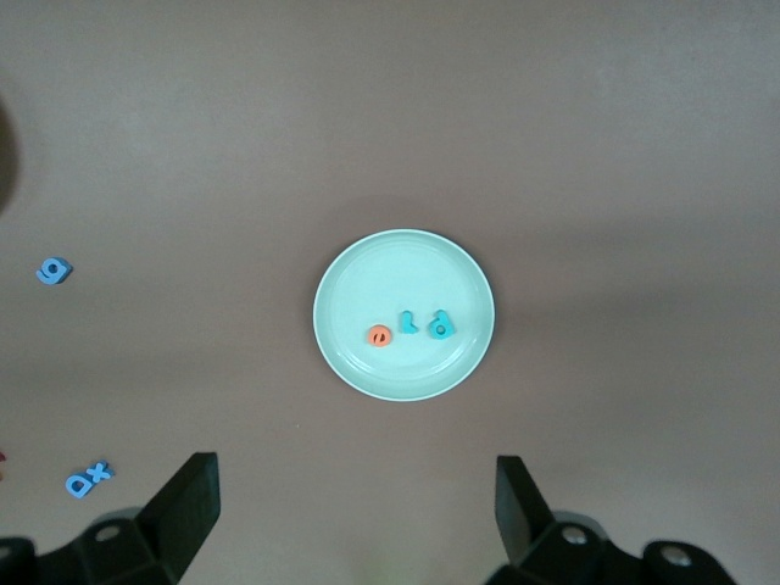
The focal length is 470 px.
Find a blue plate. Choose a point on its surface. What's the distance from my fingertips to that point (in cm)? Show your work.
Where the fingertips would meet: at (361, 466), depth ≈ 16.4 cm
Blue plate: at (405, 280), depth ≈ 52.7 cm
Ahead = object depth - fingertip depth = 52.7 - 16.4 = 36.3 cm
Right of the fingertips ≈ 2.4 cm
Down from the fingertips ≈ -7.5 cm
Distance = √(ahead² + right² + down²) = √(36.3² + 2.4² + (-7.5)²) = 37.1 cm
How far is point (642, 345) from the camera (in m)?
0.550
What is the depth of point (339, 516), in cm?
61.8
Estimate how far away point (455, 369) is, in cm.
54.5
